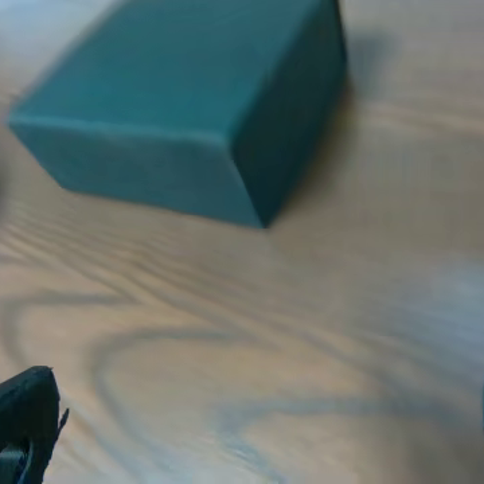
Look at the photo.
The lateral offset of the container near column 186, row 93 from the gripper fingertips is 48 millimeters to the left.
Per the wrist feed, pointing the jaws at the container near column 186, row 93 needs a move up.
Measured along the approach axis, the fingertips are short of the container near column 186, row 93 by 204 millimeters.
